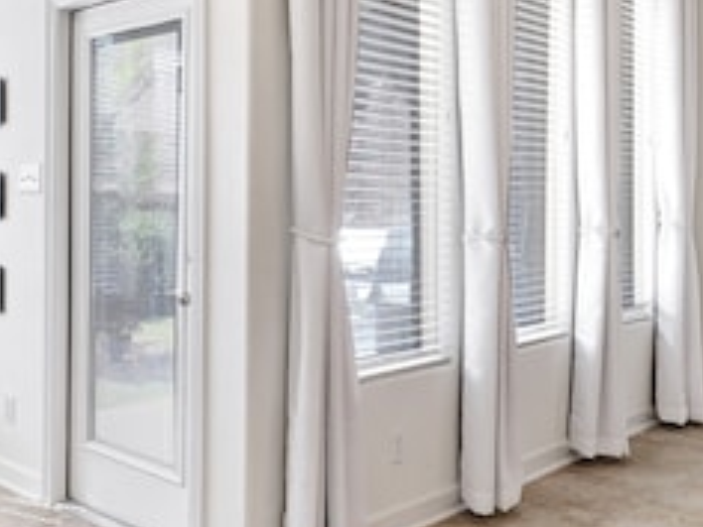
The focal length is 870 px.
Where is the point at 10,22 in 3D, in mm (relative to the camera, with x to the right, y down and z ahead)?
(-1472, -1047, 3492)

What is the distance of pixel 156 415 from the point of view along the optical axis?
10.3 ft

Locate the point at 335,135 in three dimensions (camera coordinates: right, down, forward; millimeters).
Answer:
(-72, -423, 2895)

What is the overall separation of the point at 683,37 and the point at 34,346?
3.90 m

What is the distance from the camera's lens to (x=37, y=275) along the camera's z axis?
11.1 feet

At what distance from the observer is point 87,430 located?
11.1ft

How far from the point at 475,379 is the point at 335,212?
3.59ft

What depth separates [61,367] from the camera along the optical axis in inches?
134

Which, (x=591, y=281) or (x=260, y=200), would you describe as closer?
(x=260, y=200)

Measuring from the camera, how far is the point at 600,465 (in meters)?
4.54

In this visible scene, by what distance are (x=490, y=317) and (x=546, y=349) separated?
0.81 metres

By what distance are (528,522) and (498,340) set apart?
2.29ft

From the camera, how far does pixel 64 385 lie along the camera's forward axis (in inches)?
134

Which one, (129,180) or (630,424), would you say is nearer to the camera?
(129,180)

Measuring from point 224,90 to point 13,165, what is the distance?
1.25 meters

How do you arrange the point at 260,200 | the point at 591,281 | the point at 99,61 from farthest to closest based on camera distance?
the point at 591,281 → the point at 99,61 → the point at 260,200

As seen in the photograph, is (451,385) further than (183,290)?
Yes

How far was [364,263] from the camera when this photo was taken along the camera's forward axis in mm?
3338

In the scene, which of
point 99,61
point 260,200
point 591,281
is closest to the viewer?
point 260,200

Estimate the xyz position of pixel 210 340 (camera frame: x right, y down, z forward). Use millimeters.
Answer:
(-480, 254, 2873)

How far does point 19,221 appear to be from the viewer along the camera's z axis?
11.4 ft

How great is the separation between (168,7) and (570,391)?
2.73m

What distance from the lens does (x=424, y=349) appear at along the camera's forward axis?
3.65 meters
